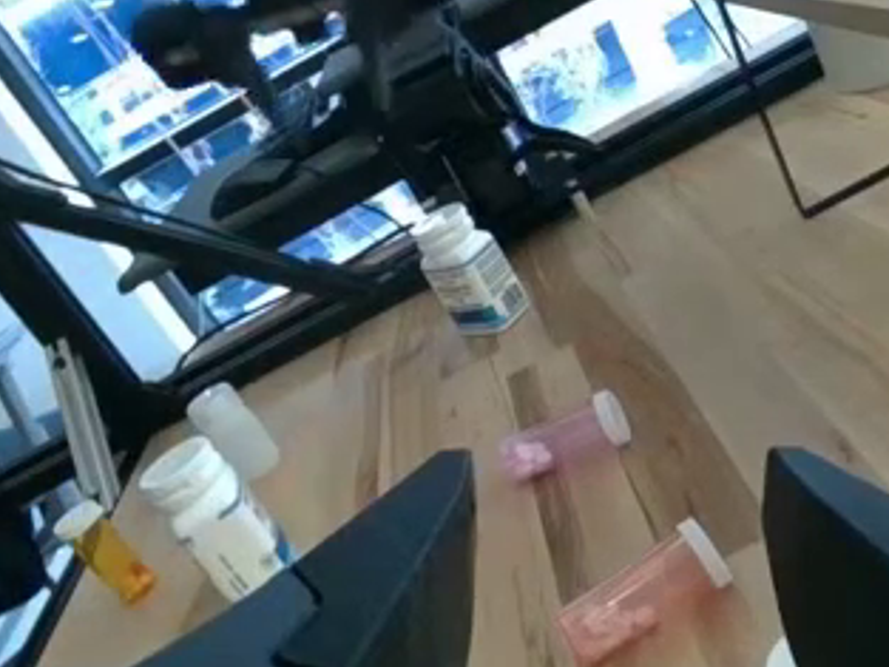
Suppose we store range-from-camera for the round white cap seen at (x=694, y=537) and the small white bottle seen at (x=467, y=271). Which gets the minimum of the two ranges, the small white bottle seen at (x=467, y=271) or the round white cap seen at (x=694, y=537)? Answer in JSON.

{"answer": "the round white cap"}

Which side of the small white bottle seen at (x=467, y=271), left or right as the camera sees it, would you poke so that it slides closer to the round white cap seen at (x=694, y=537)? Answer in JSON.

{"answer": "left"}

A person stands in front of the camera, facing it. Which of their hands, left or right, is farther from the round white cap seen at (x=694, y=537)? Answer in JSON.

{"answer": "right"}

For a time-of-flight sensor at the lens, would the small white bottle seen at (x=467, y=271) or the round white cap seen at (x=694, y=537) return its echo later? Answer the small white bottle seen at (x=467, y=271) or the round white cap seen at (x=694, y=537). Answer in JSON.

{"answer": "the small white bottle"}

